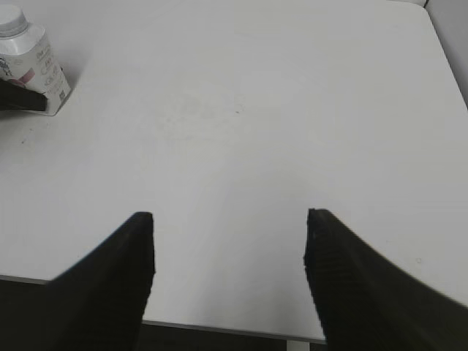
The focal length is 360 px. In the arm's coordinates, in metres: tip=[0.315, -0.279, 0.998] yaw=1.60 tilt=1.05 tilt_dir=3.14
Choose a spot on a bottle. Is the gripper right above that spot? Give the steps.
Bottle: pixel (33, 66)
Spot straight below the gripper: (214, 349)
Error right in the image ≈ -0.203 m
Error up in the image ≈ 0.271 m
Image right, in the arm's axes = (cos(yaw), sin(yaw)) = (cos(1.60), sin(1.60)) = (-0.029, 1.000)
Image up, in the arm's axes = (-sin(yaw), cos(yaw)) = (-1.000, -0.029)
Move = error right × image right + error up × image up = -0.203 × (-0.029, 1.000) + 0.271 × (-1.000, -0.029) = (-0.265, -0.211) m
New position = tip + move = (0.315, -0.279) + (-0.265, -0.211) = (0.050, -0.490) m
Length of the move = √((-0.265)² + (-0.211)²) = 0.339 m
Lined up (within 0.02 m)? 0.339 ≥ 0.02, so no
